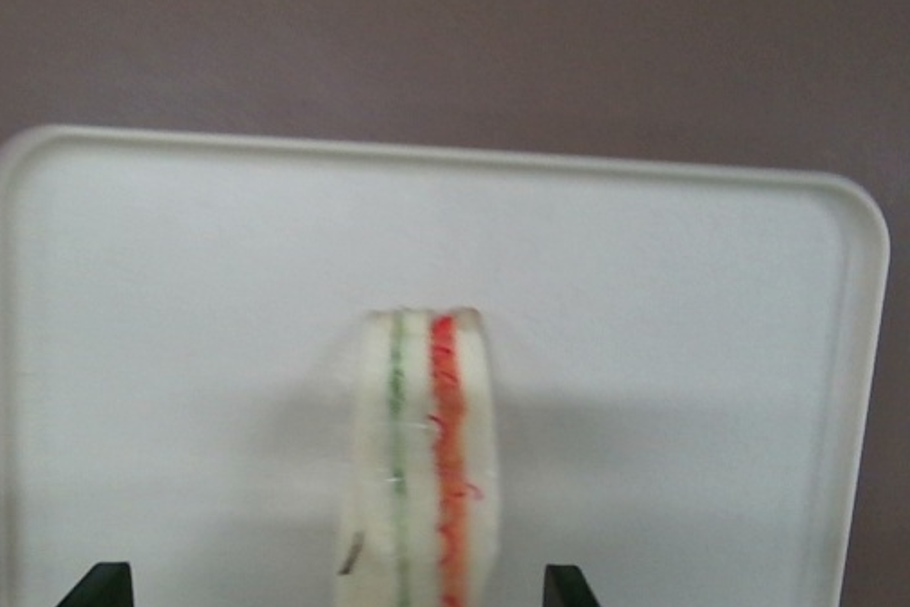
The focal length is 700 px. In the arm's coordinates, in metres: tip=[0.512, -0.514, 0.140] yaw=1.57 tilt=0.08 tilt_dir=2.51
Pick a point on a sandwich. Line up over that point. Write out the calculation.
Sandwich: pixel (417, 505)
Where the gripper would land: (350, 462)
Error right in the image ≈ 0.024 m
Error up in the image ≈ -0.010 m
Image right, in the arm's axes = (cos(yaw), sin(yaw)) = (cos(1.57), sin(1.57)) = (0.001, 1.000)
Image up, in the arm's axes = (-sin(yaw), cos(yaw)) = (-1.000, 0.001)
Move = error right × image right + error up × image up = 0.024 × (0.001, 1.000) + (-0.010) × (-1.000, 0.001) = (0.010, 0.024) m
Goal = tip + move = (0.512, -0.514) + (0.010, 0.024) = (0.522, -0.490) m
Length of the move = √(0.010² + 0.024²) = 0.026 m
Lined up already (within 0.02 m)? 0.026 ≥ 0.02, so no
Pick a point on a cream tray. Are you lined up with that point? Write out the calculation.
Cream tray: pixel (157, 361)
Where the gripper would land: (350, 462)
Error right in the image ≈ -0.081 m
Error up in the image ≈ 0.036 m
Image right, in the arm's axes = (cos(yaw), sin(yaw)) = (cos(1.57), sin(1.57)) = (0.001, 1.000)
Image up, in the arm's axes = (-sin(yaw), cos(yaw)) = (-1.000, 0.001)
Move = error right × image right + error up × image up = -0.081 × (0.001, 1.000) + 0.036 × (-1.000, 0.001) = (-0.036, -0.081) m
Goal = tip + move = (0.512, -0.514) + (-0.036, -0.081) = (0.476, -0.595) m
Length of the move = √((-0.036)² + (-0.081)²) = 0.089 m
Lined up (within 0.02 m)? 0.089 ≥ 0.02, so no
